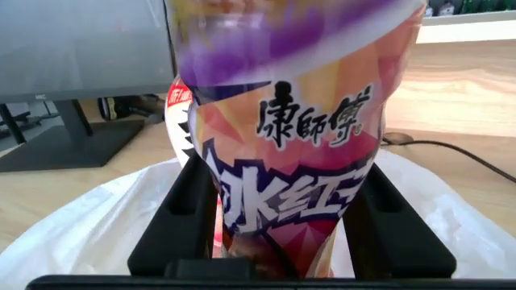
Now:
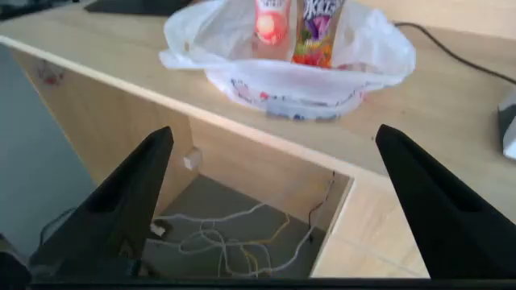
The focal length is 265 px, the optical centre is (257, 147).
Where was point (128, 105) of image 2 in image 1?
hidden
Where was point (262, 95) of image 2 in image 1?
out of view
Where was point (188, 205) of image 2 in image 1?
out of view
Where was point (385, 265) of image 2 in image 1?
out of view
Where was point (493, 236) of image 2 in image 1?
on the gripper
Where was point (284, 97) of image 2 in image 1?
out of view
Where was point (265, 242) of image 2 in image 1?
out of view
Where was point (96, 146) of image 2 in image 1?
out of view
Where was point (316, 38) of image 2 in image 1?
out of view
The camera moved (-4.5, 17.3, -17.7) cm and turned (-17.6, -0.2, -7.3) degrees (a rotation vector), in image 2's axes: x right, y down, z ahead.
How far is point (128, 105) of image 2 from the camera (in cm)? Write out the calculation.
Same point in image 1: hidden, so can't triangulate
Depth ≈ 92.7 cm
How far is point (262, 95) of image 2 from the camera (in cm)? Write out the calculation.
Same point in image 1: out of view, so can't triangulate
Depth ≈ 33.8 cm
